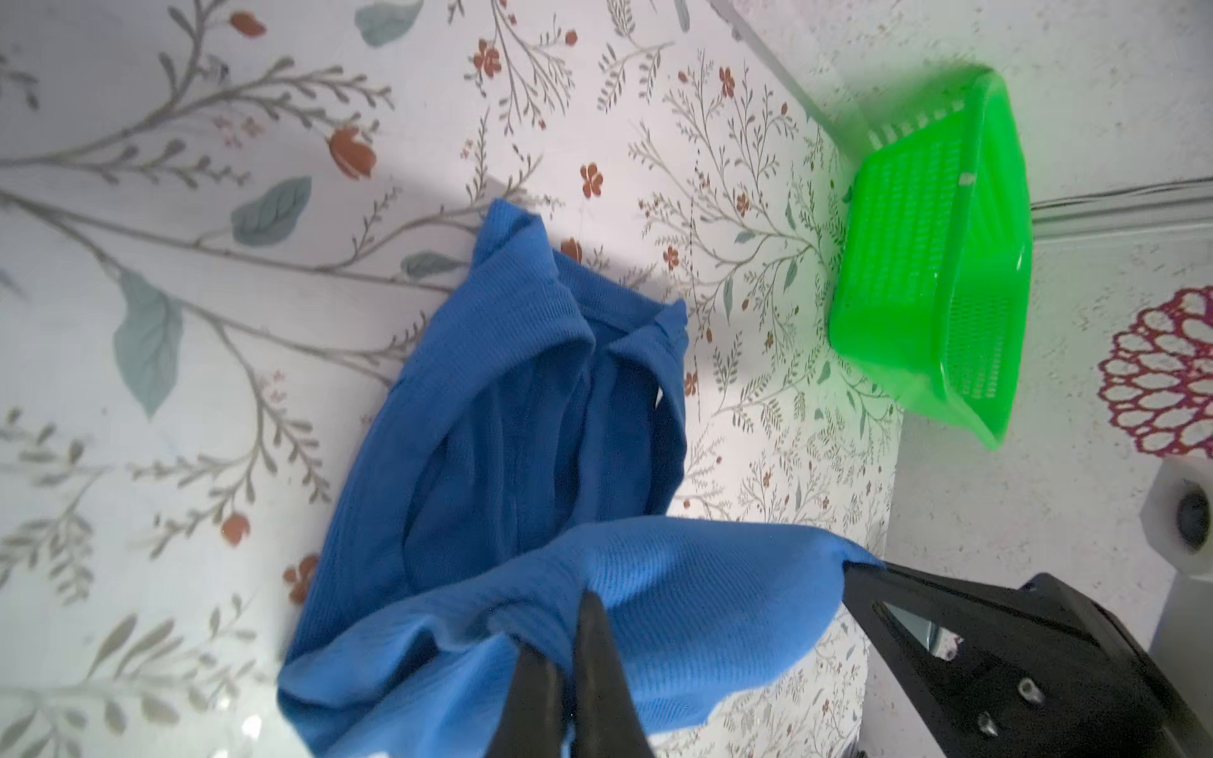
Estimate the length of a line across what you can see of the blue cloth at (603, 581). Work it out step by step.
Real span ≈ 15.5 cm
Opposite edges: (361, 450), (776, 676)
Apparent span = √((776 - 361)² + (676 - 450)²) = 473 px
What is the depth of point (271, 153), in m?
0.14
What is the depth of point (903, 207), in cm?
36.6
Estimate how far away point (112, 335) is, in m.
0.12
